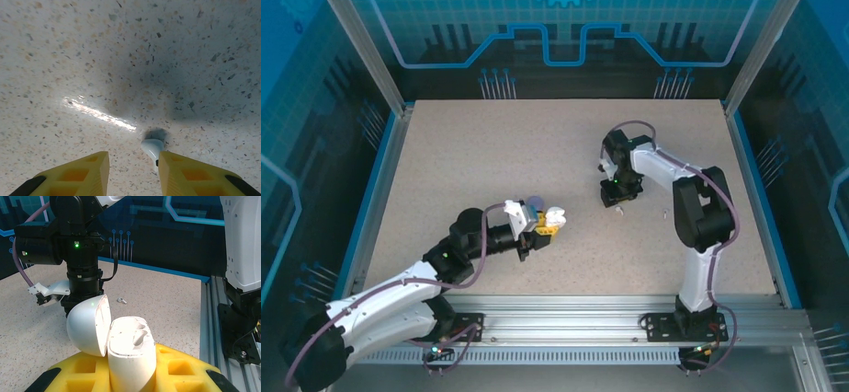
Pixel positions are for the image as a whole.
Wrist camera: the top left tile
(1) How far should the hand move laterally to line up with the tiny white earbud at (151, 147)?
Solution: right: 1.3 centimeters
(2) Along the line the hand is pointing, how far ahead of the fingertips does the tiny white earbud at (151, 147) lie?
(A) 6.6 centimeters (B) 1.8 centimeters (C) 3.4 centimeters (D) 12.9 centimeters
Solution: (B)
